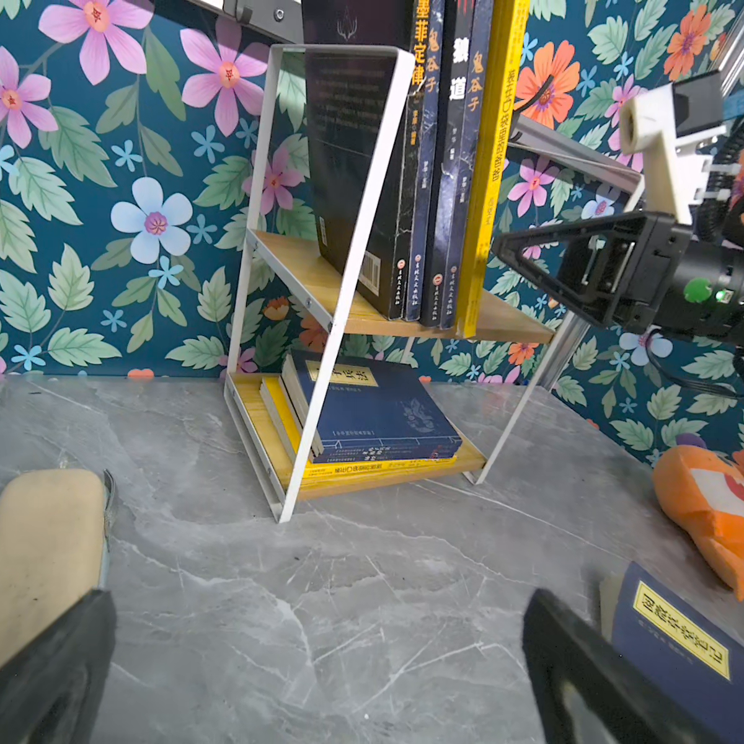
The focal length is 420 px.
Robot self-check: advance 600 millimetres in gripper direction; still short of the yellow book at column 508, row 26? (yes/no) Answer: no
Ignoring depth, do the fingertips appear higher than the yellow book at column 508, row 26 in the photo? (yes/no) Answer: no
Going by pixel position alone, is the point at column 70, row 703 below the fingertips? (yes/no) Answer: yes
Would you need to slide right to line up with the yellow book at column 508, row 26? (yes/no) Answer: yes
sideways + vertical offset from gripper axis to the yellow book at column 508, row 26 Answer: 116 millimetres to the right; 151 millimetres up
